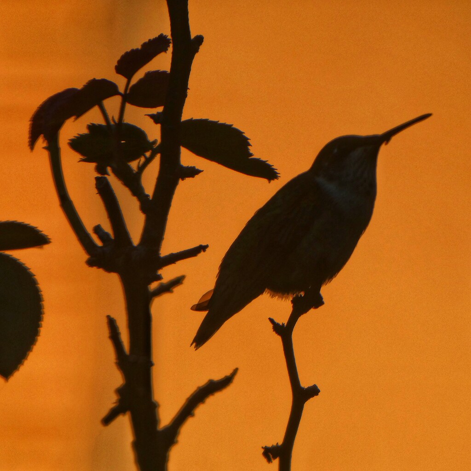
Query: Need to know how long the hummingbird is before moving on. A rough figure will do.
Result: 86 millimetres
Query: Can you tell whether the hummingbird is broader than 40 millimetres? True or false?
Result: false
